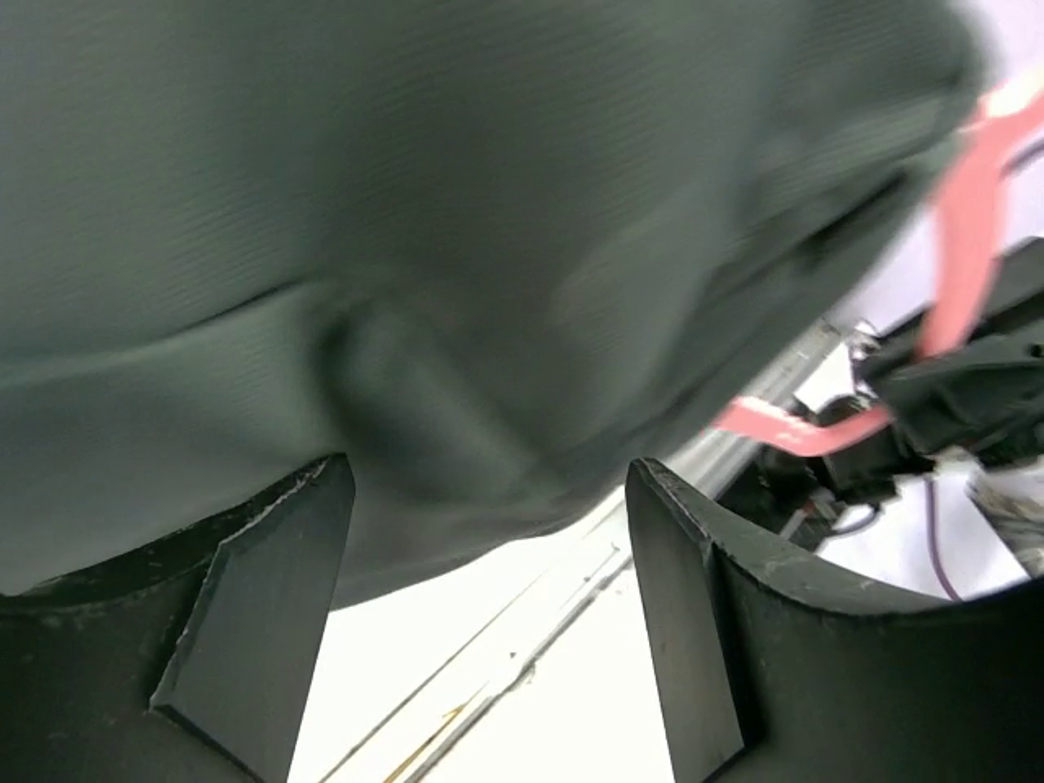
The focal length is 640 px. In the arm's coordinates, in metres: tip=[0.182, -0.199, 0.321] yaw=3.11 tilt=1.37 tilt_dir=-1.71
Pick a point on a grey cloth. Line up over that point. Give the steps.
Grey cloth: pixel (480, 248)
Going straight down, the gripper lands at: (484, 471)
Error right in the picture ≈ -0.024 m
Error up in the picture ≈ 0.018 m
Picture right, in the arm's axes = (cos(yaw), sin(yaw)) = (cos(3.11), sin(3.11)) = (-1.000, 0.032)
Picture up, in the arm's axes = (-sin(yaw), cos(yaw)) = (-0.032, -1.000)
Move = error right × picture right + error up × picture up = -0.024 × (-1.000, 0.032) + 0.018 × (-0.032, -1.000) = (0.023, -0.019) m
Target = tip + move = (0.182, -0.199) + (0.023, -0.019) = (0.205, -0.218) m
Distance to move = √(0.023² + (-0.019)²) = 0.030 m
Lined up already (within 0.02 m)? 0.030 ≥ 0.02, so no
